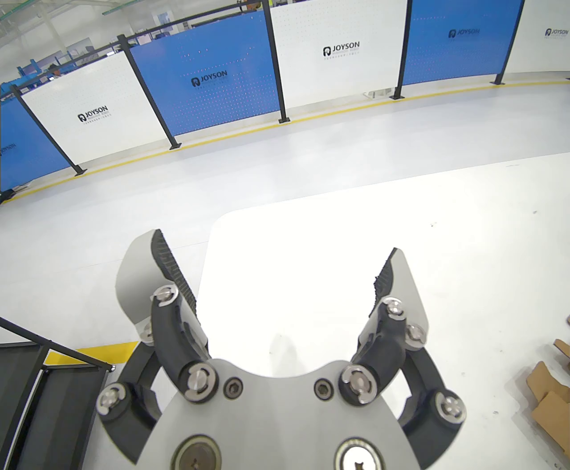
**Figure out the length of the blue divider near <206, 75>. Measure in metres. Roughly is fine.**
About 1.35 metres.

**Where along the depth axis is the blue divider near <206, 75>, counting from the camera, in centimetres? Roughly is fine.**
The blue divider near <206, 75> sits about 221 centimetres away.

